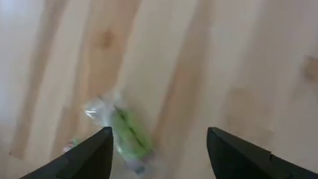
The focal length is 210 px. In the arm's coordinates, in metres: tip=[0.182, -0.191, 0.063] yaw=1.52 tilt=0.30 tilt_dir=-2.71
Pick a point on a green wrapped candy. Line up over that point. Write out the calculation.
Green wrapped candy: at (126, 133)
Going straight down, the gripper lands at: (165, 113)
Gap right in the image ≈ -0.036 m
Gap up in the image ≈ -0.018 m
Image right, in the arm's axes = (cos(yaw), sin(yaw)) = (cos(1.52), sin(1.52)) = (0.051, 0.999)
Image up, in the arm's axes = (-sin(yaw), cos(yaw)) = (-0.999, 0.051)
Move = gap right × image right + gap up × image up = -0.036 × (0.051, 0.999) + (-0.018) × (-0.999, 0.051) = (0.016, -0.037) m
Target = tip + move = (0.182, -0.191) + (0.016, -0.037) = (0.198, -0.228) m
Distance to move = √(0.016² + (-0.037)²) = 0.040 m
Already lined up (within 0.02 m)? 0.040 ≥ 0.02, so no
